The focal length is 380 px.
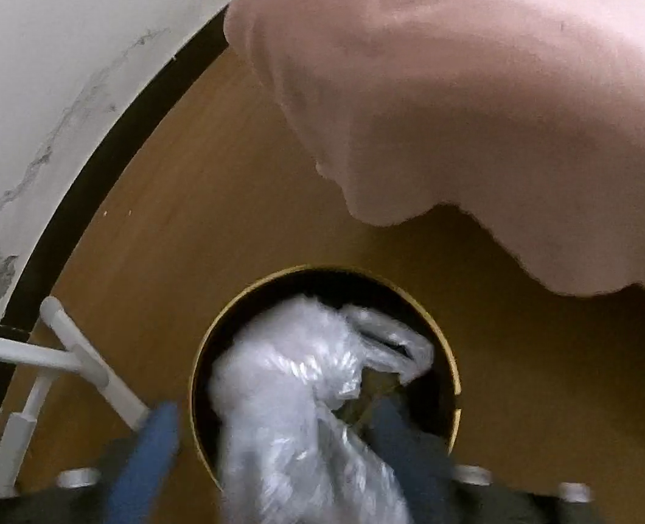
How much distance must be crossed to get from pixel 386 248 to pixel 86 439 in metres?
0.683

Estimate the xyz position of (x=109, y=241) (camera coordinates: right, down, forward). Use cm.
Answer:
(-47.5, -5.9, 74.4)

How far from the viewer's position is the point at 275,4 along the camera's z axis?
25.8cm

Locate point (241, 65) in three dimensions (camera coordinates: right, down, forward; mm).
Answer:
(-187, -508, 844)

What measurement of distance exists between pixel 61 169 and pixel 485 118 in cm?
84.1

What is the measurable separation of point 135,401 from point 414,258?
537 millimetres

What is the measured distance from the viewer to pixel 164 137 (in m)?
0.815

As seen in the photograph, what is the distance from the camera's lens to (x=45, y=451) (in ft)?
1.931

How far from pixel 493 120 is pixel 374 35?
0.094 meters

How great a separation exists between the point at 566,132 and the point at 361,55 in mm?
140

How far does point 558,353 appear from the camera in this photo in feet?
1.500

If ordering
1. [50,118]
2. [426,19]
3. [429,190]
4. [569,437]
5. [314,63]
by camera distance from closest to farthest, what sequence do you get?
[426,19], [314,63], [429,190], [569,437], [50,118]

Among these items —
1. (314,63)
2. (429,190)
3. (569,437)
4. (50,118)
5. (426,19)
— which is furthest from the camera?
(50,118)

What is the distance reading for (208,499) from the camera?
1.651 ft

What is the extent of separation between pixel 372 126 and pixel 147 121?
767 millimetres

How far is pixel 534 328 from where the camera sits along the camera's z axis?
0.480 metres

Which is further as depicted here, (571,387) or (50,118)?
(50,118)

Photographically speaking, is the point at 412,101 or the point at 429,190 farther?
the point at 429,190

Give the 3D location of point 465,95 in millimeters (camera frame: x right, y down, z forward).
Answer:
(87, -102, 198)

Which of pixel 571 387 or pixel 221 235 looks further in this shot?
pixel 221 235

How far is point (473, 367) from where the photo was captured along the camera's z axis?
48.6cm

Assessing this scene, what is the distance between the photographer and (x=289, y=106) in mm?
361

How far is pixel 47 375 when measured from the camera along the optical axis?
521mm
